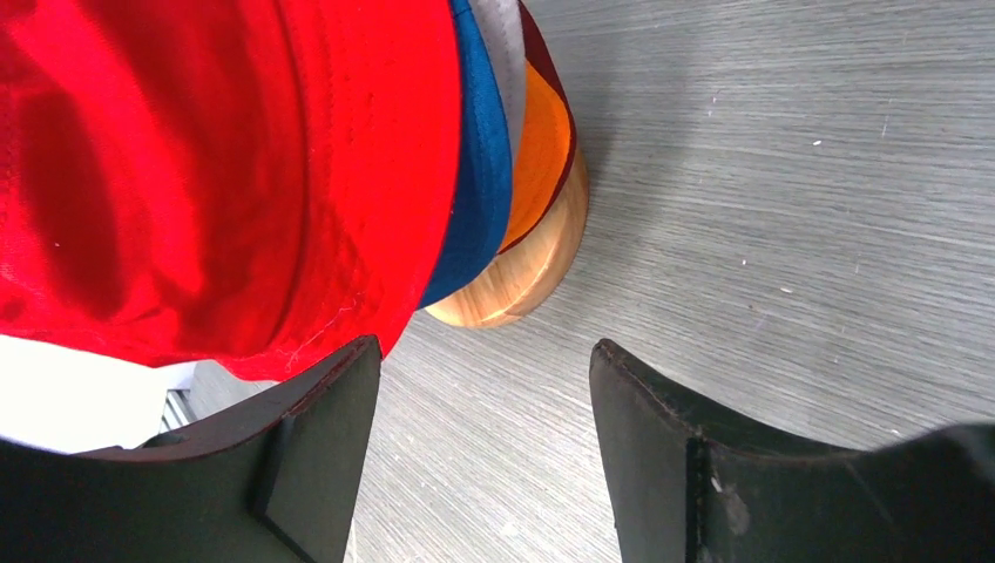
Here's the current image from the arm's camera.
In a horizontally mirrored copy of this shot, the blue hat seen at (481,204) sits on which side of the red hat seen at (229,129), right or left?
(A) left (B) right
A
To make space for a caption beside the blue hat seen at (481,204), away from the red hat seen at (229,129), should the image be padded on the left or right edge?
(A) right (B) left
A
